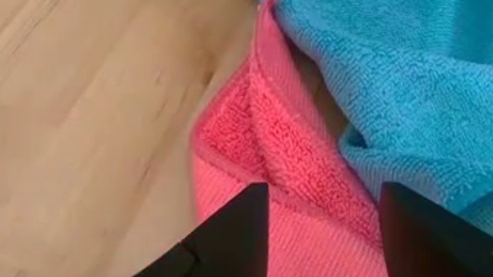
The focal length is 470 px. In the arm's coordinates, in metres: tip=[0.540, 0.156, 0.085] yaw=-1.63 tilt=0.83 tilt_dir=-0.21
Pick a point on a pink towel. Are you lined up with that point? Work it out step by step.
Pink towel: at (283, 248)
Going straight down, the gripper lands at: (283, 258)
Error right in the image ≈ 0.001 m
Error up in the image ≈ 0.004 m
Image right, in the arm's axes = (cos(yaw), sin(yaw)) = (cos(-1.63), sin(-1.63)) = (-0.059, -0.998)
Image up, in the arm's axes = (-sin(yaw), cos(yaw)) = (0.998, -0.059)
Move = error right × image right + error up × image up = 0.001 × (-0.059, -0.998) + 0.004 × (0.998, -0.059) = (0.004, -0.001) m
New position = tip + move = (0.540, 0.156) + (0.004, -0.001) = (0.544, 0.155) m
Distance to move = √(0.004² + (-0.001)²) = 0.004 m
Lined up (within 0.02 m)? 0.004 < 0.02, so yes
